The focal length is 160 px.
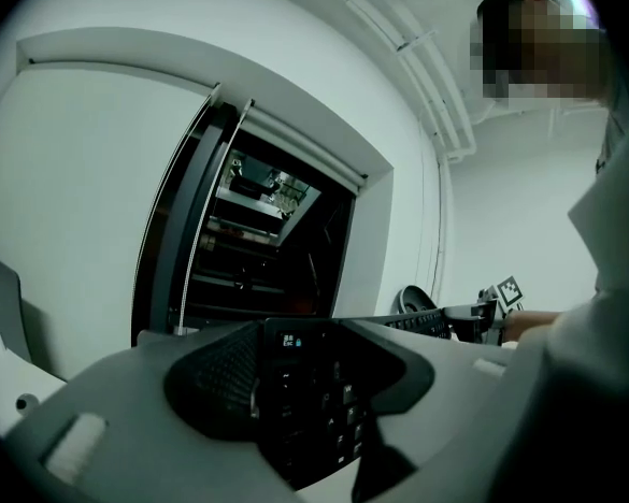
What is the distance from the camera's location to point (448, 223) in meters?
1.382

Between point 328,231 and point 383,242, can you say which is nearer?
point 383,242

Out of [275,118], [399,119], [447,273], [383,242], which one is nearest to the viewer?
[275,118]

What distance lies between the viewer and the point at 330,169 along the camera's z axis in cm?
76.5

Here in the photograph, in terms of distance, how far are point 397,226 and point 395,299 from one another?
0.394 meters

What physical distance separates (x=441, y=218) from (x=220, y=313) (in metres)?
1.974

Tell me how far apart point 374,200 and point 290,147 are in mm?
503

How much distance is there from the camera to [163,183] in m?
0.349

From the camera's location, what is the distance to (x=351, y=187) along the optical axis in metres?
0.869

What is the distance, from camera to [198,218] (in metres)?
0.486

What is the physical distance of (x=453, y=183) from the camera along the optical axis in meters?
1.552

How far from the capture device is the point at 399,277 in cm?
83.9

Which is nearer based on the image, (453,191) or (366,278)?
(366,278)

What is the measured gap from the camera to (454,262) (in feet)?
4.789

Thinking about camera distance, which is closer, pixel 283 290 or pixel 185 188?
pixel 185 188

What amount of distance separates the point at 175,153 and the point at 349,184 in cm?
81.3

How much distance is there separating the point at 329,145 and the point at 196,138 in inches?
22.72

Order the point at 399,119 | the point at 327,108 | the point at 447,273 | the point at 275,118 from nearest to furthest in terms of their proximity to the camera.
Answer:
the point at 327,108, the point at 275,118, the point at 399,119, the point at 447,273

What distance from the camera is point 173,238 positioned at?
42.4 cm

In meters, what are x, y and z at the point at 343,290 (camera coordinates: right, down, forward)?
(0.156, 0.212, 0.861)

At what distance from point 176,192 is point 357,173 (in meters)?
0.865

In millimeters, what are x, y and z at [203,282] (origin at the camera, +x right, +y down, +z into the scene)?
(-650, 189, 836)

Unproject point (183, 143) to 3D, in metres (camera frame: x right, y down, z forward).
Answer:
(-0.415, -0.341, 0.361)
